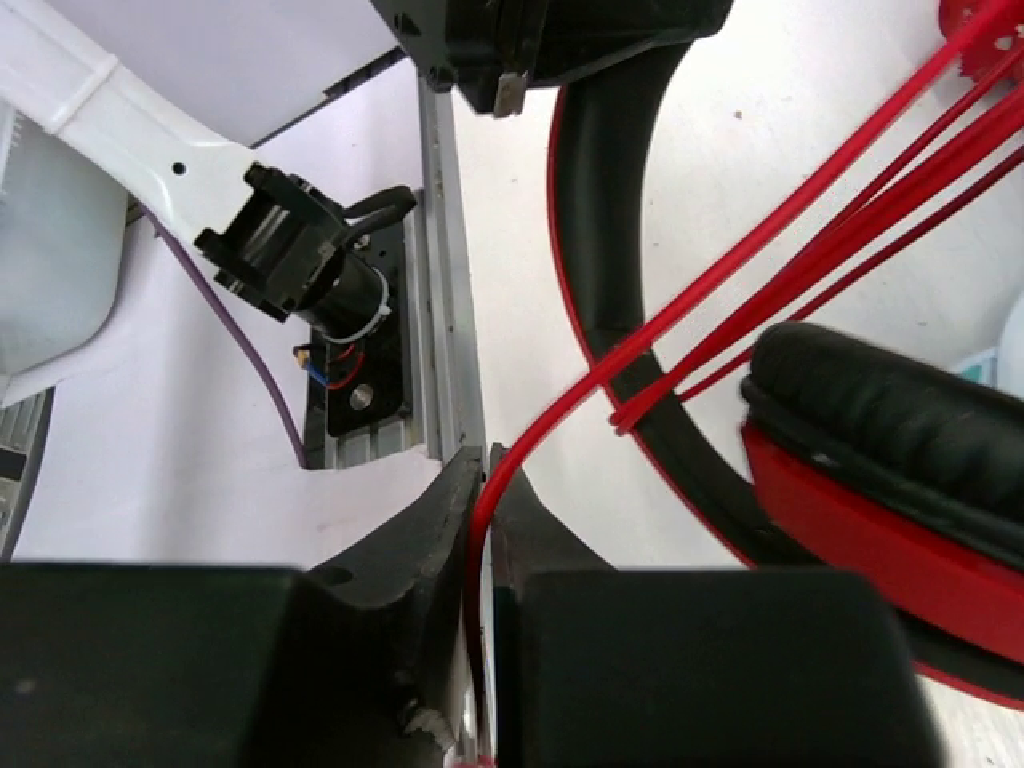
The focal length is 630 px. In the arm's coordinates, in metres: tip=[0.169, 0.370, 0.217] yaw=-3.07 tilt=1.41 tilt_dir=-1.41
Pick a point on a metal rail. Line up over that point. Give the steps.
Metal rail: pixel (440, 288)
Where the gripper would land: (679, 605)
Gap right in the picture ≈ -0.159 m
Gap up in the picture ≈ 0.249 m
Picture right, in the arm's axes = (cos(yaw), sin(yaw)) = (cos(-3.07), sin(-3.07)) = (-0.997, -0.072)
Picture up, in the arm's axes = (-sin(yaw), cos(yaw)) = (0.072, -0.997)
Move = gap right * picture right + gap up * picture up = -0.159 * (-0.997, -0.072) + 0.249 * (0.072, -0.997) = (0.176, -0.237) m
Goal = tip + move = (0.169, 0.370) + (0.176, -0.237) = (0.345, 0.133) m
Distance to move = sqrt(0.176^2 + (-0.237)^2) = 0.295 m
Already lined up (within 0.02 m)? 0.295 >= 0.02, so no
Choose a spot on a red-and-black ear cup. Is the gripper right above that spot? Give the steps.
Red-and-black ear cup: pixel (896, 464)
Where the gripper would land: (679, 605)
Gap right in the picture ≈ 0.080 m
Gap up in the picture ≈ -0.023 m, after correcting for the viewing angle (in raw pixels, the point is above the landing spot)
Picture right, in the arm's axes = (cos(yaw), sin(yaw)) = (cos(-3.07), sin(-3.07)) = (-0.997, -0.072)
Picture up, in the arm's axes = (-sin(yaw), cos(yaw)) = (0.072, -0.997)
Move = gap right * picture right + gap up * picture up = 0.080 * (-0.997, -0.072) + (-0.023) * (0.072, -0.997) = (-0.081, 0.017) m
Goal = tip + move = (0.169, 0.370) + (-0.081, 0.017) = (0.088, 0.387) m
Distance to move = sqrt((-0.081)^2 + 0.017^2) = 0.083 m
Lined up (within 0.02 m)? 0.083 >= 0.02, so no
